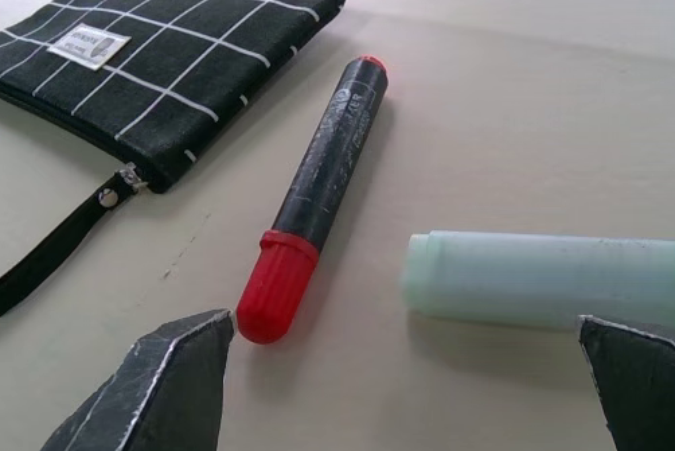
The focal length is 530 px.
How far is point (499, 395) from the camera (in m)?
0.14
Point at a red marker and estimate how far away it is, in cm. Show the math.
Pixel: (293, 243)
Edges: (289, 189), (336, 209)
Apparent size = sqrt((336 - 289)**2 + (209 - 189)**2) = 51 px
Actual size ~ 1.7 cm
Distance from the camera = focal length * actual size / apparent size = 530 * 1.7 / 51 = 17.7 cm
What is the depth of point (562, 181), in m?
0.17
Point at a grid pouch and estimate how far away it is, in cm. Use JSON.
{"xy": [144, 59], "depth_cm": 24.6}
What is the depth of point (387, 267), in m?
0.17
